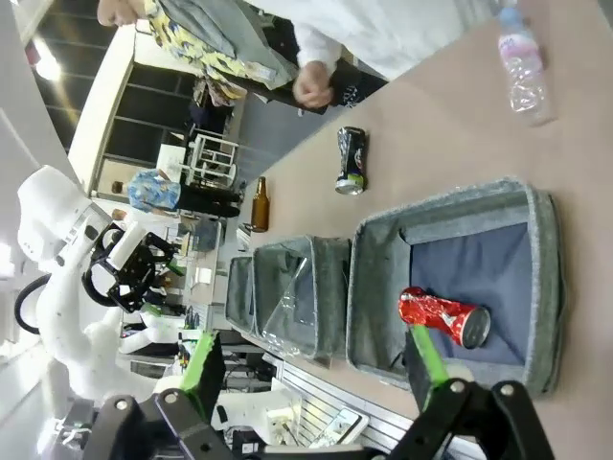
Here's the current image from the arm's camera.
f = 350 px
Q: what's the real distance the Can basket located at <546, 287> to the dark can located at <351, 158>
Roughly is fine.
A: 45 centimeters.
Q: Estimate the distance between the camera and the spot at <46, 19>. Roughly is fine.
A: 355 centimeters.
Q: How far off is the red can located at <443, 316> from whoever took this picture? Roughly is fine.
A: 38 centimeters.
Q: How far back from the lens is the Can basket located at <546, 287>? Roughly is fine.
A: 26 centimeters.
